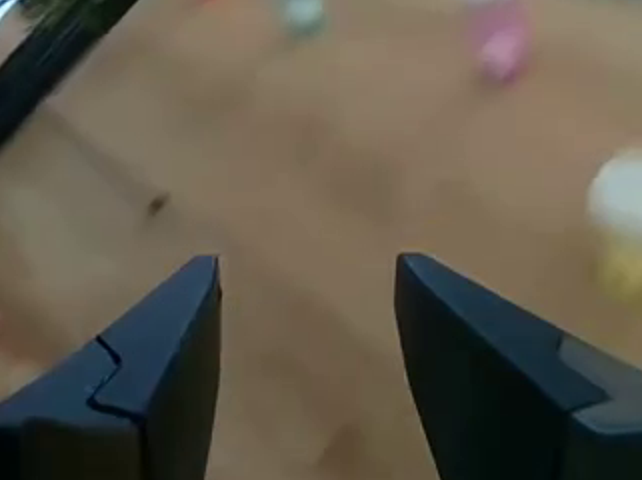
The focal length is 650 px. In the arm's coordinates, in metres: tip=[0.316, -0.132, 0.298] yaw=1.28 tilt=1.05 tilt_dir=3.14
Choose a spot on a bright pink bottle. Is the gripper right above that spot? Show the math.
Bright pink bottle: pixel (489, 9)
Where the gripper would land: (485, 459)
Offset right in the picture ≈ 0.041 m
Offset up in the picture ≈ 0.156 m
Picture right, in the arm's axes = (cos(yaw), sin(yaw)) = (cos(1.28), sin(1.28)) = (0.287, 0.958)
Picture up, in the arm's axes = (-sin(yaw), cos(yaw)) = (-0.958, 0.287)
Move = offset right × picture right + offset up × picture up = 0.041 × (0.287, 0.958) + 0.156 × (-0.958, 0.287) = (-0.138, 0.084) m
New position = tip + move = (0.316, -0.132) + (-0.138, 0.084) = (0.178, -0.048) m
Length of the move = √((-0.138)² + 0.084²) = 0.162 m
Lined up (within 0.02 m)? 0.162 ≥ 0.02, so no
